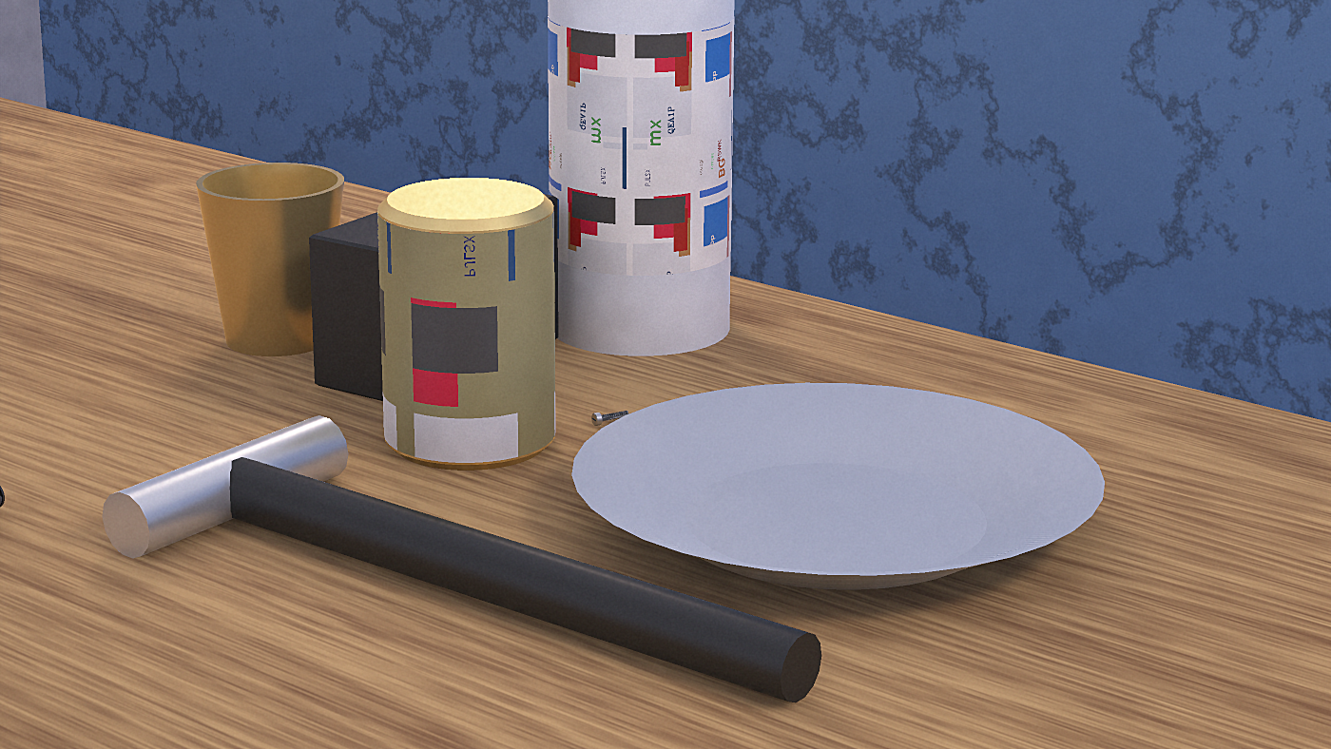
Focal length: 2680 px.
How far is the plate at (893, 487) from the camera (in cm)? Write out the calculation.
Actual size: about 20.7 cm
Endpoints: (573, 478), (1102, 494)
Apparent size = sqrt((1102 - 573)^2 + (494 - 478)^2) = 529 px
Distance from the camera = focal length * actual size / apparent size = 2680 * 20.7 / 529 = 104.9 cm
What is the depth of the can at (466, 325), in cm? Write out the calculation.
Actual size: about 12.5 cm
Endpoints: (465, 178), (468, 469)
Apparent size = sqrt((468 - 465)^2 + (469 - 178)^2) = 291 px
Distance from the camera = focal length * actual size / apparent size = 2680 * 12.5 / 291 = 115.1 cm
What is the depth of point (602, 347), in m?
1.28
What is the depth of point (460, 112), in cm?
173.5
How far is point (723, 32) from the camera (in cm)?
124.8
